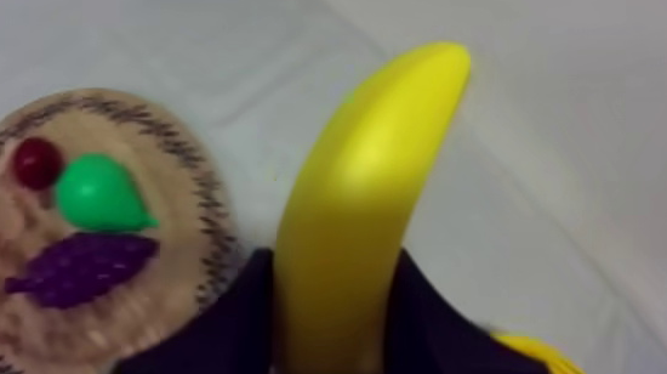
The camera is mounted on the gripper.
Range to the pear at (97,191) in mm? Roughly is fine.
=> 339 mm.
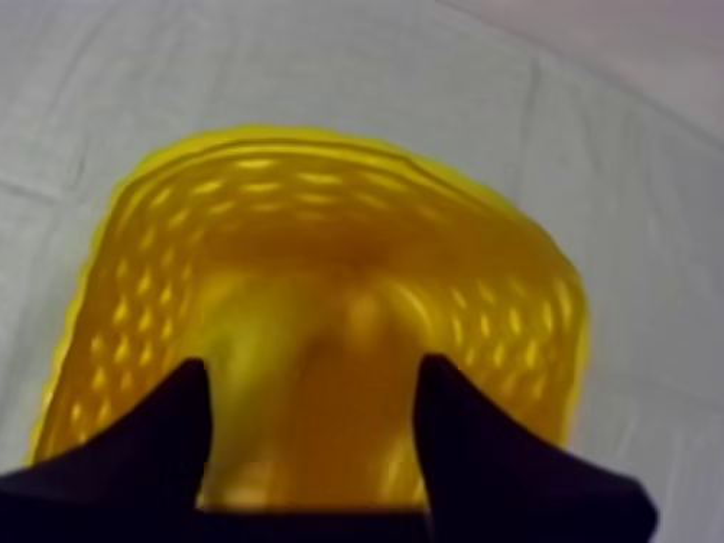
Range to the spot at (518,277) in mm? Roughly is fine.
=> 222 mm.
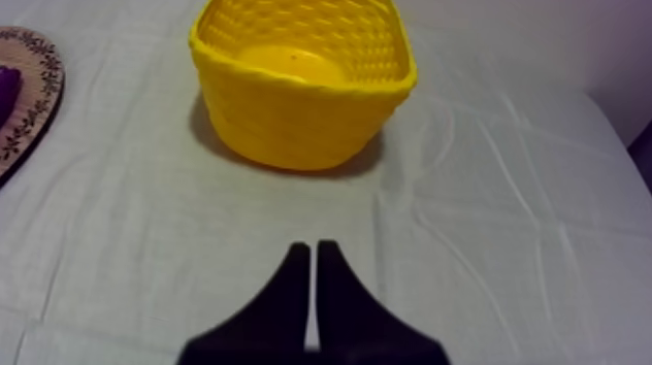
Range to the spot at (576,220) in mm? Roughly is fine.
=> 413 mm.
